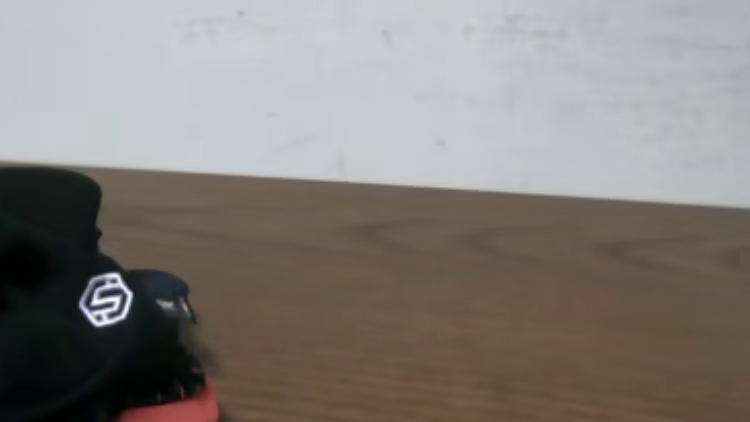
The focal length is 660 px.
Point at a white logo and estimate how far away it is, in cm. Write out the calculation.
Location: (106, 300)
Opposite edges: (91, 278), (120, 321)
Size in the image = √((120 - 91)² + (321 - 278)²) = 52 px
Physical size ≈ 1.9 cm
Depth = focal length · physical size / size in the image = 660 · 1.9 / 52 = 24.1 cm
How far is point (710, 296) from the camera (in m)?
0.465
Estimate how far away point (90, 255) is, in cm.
24.5
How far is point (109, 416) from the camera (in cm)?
23.1
